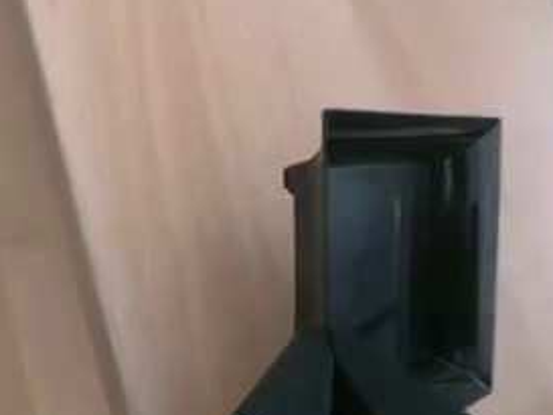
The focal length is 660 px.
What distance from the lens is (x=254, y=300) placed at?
0.454 ft

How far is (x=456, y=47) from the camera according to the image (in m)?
0.205

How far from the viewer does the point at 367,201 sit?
121 mm

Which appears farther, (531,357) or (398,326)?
(531,357)

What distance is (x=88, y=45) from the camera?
0.141m

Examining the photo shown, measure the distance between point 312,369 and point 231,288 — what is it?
5.4cm

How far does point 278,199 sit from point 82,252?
0.153 feet

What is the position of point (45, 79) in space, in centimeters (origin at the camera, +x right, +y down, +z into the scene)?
(-4.7, -2.6, 13.3)

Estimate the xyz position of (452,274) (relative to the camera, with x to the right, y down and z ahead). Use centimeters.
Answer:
(3.3, 1.3, 12.5)

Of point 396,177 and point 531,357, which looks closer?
point 396,177

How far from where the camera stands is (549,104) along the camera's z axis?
0.716ft

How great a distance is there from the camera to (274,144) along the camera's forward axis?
0.156 metres

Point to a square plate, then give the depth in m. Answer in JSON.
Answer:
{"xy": [404, 239], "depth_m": 0.125}

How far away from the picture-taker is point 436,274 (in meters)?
0.126

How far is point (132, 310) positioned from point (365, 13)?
0.112 metres

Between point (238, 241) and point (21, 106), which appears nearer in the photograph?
point (238, 241)

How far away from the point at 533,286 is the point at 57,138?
0.429 ft

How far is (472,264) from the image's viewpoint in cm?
12.0
